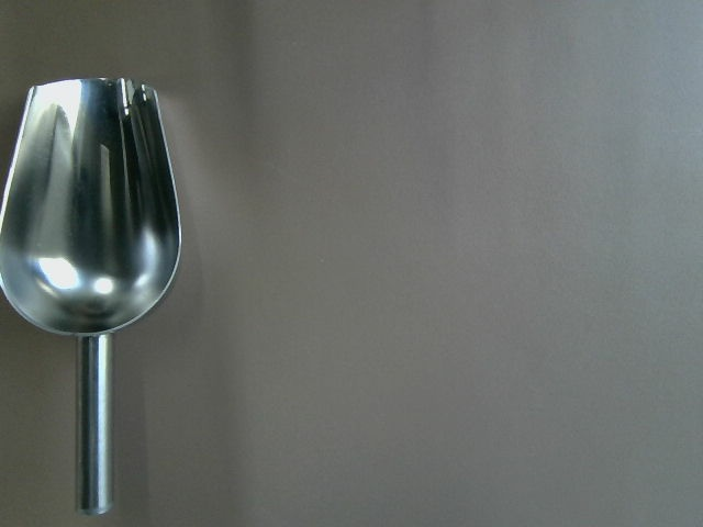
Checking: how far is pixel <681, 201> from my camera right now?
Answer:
32 centimetres
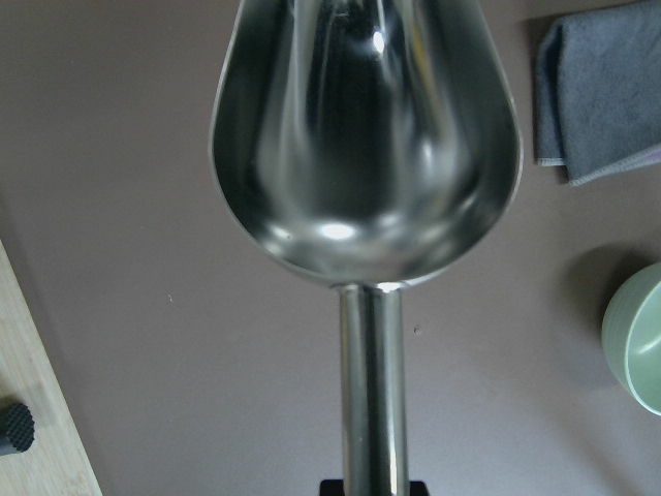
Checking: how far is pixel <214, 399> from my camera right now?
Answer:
37 centimetres
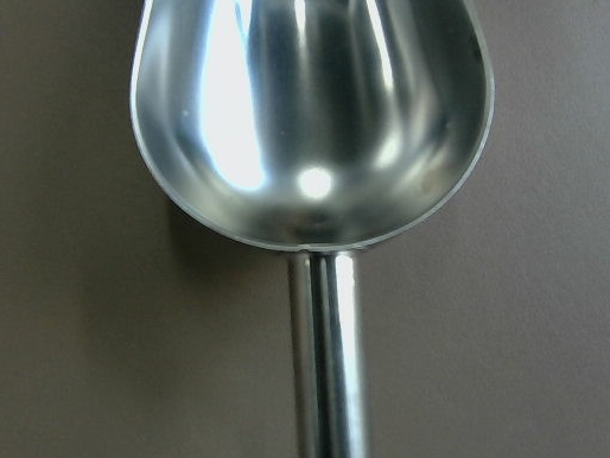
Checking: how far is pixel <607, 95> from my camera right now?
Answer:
19 centimetres
